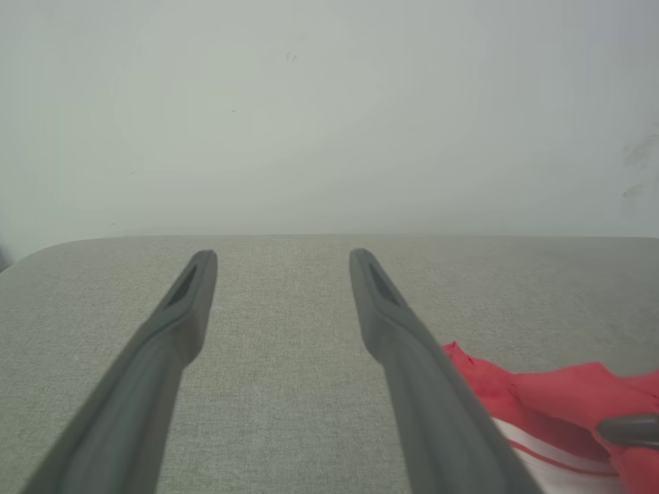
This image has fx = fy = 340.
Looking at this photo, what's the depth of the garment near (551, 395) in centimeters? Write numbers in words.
Twenty-one centimetres.

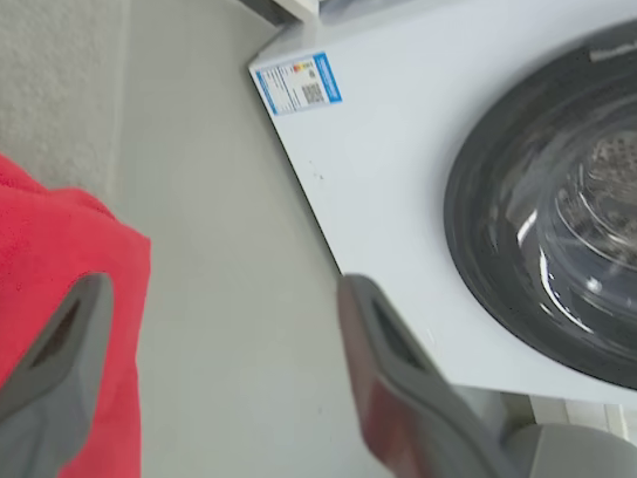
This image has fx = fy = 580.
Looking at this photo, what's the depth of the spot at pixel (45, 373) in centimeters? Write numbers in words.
Seven centimetres.

